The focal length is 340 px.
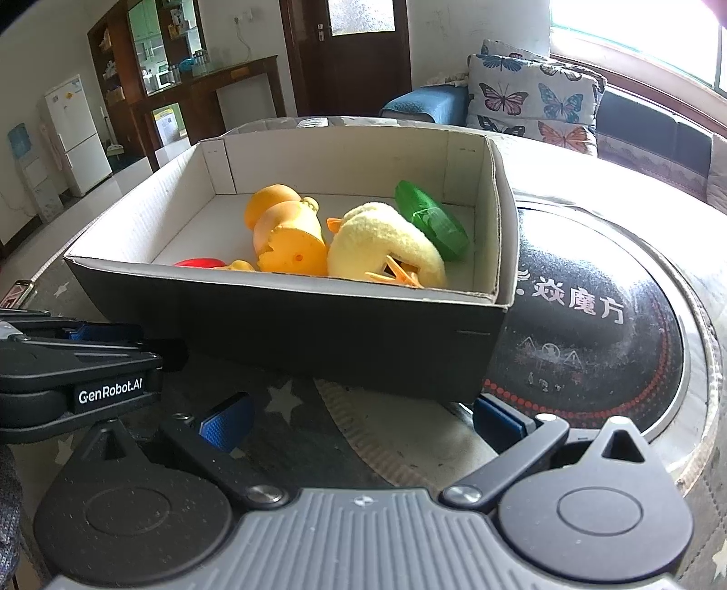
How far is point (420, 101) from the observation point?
106.1cm

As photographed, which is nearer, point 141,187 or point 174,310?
point 174,310

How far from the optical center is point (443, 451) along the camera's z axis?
14.4 cm

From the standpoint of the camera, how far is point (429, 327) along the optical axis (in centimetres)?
11.8

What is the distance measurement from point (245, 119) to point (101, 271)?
2754 millimetres

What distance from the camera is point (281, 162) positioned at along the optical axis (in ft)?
0.94

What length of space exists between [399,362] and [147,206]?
0.25 meters

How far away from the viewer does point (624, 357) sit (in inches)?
6.49

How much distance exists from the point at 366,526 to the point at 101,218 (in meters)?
0.27

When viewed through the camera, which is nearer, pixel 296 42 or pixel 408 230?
pixel 408 230

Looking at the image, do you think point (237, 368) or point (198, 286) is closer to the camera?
point (198, 286)

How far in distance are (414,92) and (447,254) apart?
1316 millimetres

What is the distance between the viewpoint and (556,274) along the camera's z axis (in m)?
0.22

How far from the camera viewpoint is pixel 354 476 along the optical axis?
5.43 inches

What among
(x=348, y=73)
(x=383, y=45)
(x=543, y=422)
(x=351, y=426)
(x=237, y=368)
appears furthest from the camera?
(x=348, y=73)

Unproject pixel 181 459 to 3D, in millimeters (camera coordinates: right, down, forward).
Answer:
(-44, 36, 68)

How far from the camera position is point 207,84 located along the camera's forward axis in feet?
4.87

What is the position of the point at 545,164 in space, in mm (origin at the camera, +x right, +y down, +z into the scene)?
(230, -188, 351)

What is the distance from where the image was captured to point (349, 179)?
282mm

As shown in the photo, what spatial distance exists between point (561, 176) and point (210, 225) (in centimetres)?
39.2

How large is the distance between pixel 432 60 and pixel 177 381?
1.99 m

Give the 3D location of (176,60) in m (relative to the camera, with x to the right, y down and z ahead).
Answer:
(-1.731, -2.351, 2.093)

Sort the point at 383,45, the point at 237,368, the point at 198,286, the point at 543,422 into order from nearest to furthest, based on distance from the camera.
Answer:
the point at 543,422 → the point at 198,286 → the point at 237,368 → the point at 383,45
